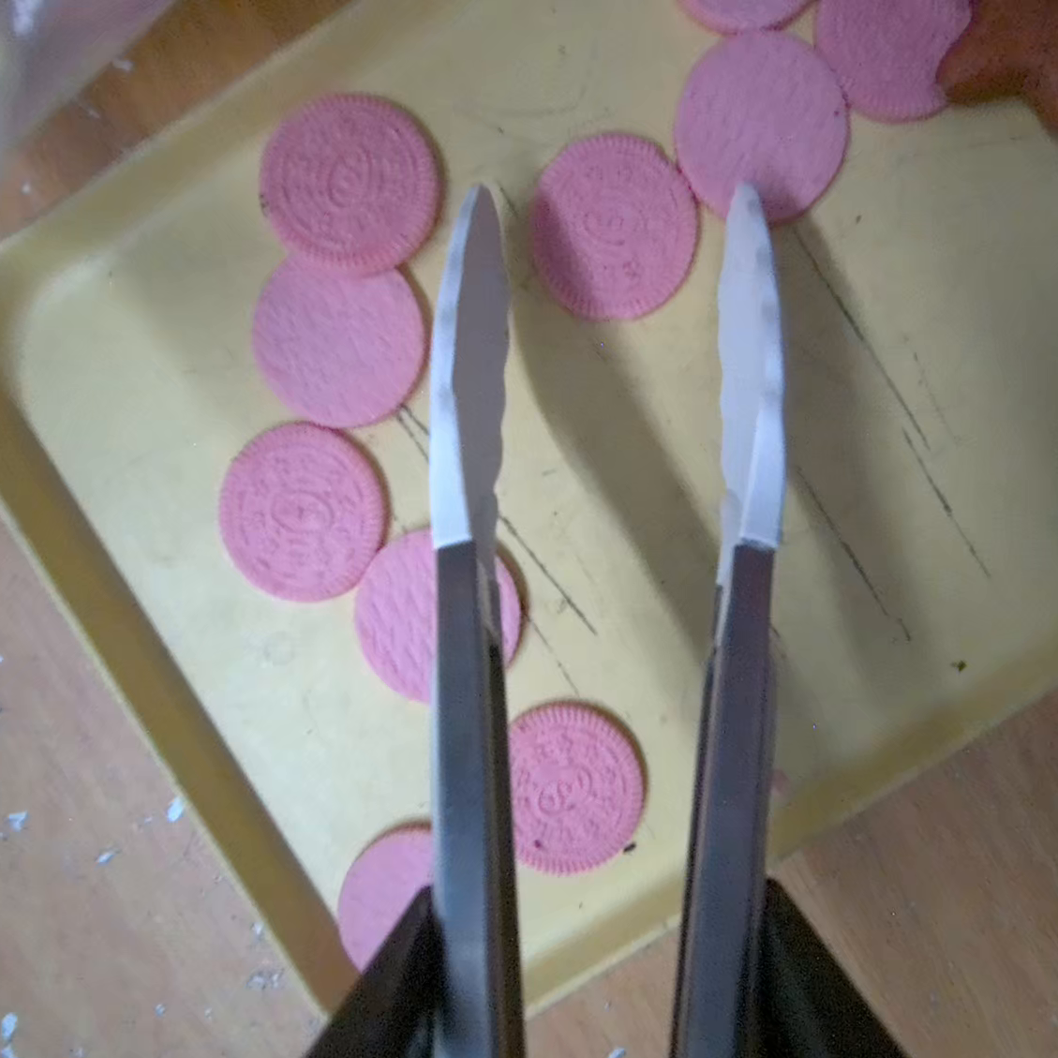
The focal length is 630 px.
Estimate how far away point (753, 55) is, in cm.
15.8
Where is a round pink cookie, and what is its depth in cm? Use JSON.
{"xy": [762, 111], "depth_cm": 15.9}
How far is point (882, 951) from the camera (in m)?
0.18
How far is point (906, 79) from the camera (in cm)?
15.8
